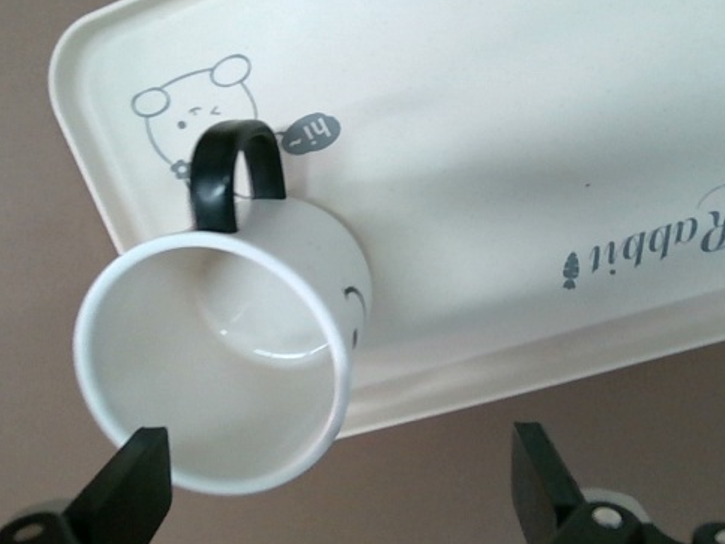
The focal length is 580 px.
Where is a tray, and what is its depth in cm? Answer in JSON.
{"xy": [537, 68], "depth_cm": 24.3}
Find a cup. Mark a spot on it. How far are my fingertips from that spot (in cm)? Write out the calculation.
Where the fingertips would meet: at (344, 437), depth ≈ 16.4 cm
Cup: at (217, 331), depth ≈ 28.3 cm
Forward = object depth - fingertip depth = 28.3 - 16.4 = 11.9 cm
Right of the fingertips ≈ -6.9 cm
Down from the fingertips ≈ -0.7 cm
Total distance = sqrt(forward^2 + right^2 + down^2) = sqrt(11.9^2 + (-6.9)^2 + (-0.7)^2) = 13.8 cm
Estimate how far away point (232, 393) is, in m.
0.250
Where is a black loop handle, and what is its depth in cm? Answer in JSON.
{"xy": [217, 150], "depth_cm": 19.6}
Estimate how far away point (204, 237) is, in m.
0.186
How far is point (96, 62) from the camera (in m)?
0.262
